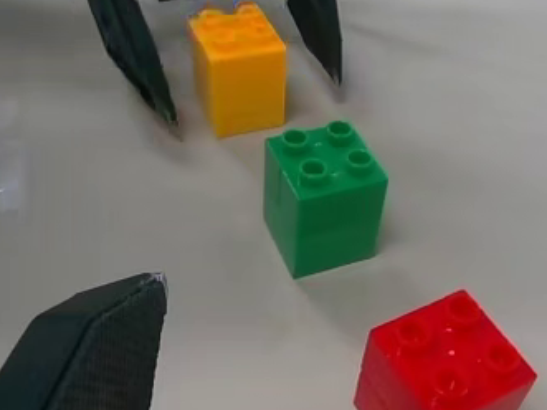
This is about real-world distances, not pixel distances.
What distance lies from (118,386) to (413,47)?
26.4 centimetres

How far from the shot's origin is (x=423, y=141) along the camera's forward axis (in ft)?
0.862

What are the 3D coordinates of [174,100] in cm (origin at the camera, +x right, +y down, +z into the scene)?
(-4.0, -4.3, 27.5)

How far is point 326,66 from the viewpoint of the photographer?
28.1cm

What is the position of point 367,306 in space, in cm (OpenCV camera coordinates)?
(3.0, 3.3, 20.7)

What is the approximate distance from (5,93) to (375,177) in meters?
0.161

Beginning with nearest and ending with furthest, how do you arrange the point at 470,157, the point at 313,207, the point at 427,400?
the point at 427,400, the point at 313,207, the point at 470,157

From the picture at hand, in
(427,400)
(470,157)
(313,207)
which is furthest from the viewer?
(470,157)

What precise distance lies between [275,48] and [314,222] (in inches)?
3.08

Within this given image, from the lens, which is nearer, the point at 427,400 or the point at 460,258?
the point at 427,400

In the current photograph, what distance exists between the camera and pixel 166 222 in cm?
22.8

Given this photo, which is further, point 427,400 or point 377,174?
point 377,174

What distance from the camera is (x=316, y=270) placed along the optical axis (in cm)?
21.5

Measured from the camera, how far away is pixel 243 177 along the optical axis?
0.245 metres

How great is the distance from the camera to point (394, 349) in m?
0.150

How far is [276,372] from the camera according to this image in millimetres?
188

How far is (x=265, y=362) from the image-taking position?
7.51 inches

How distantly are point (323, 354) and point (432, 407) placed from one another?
0.187ft

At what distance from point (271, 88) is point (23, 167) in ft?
0.312

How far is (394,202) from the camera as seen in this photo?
240 millimetres

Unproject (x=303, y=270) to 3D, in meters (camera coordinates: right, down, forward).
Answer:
(0.010, 0.021, 0.212)

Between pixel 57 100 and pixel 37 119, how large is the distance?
0.013 meters
